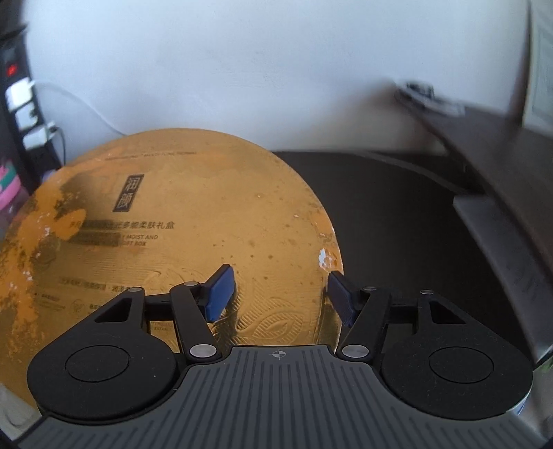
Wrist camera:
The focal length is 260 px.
Operator: I'd like the distance from the camera to the surface at [229, 44]. Use inches.
Robot: About 13.5 in.
Operator: As seen in the photo, which lies farther from the camera: the surface at [200, 58] or the surface at [502, 190]?
Robot: The surface at [200, 58].
Operator: Depth reading at the surface at [258, 137]? Use inches.
Robot: About 18.4 in.
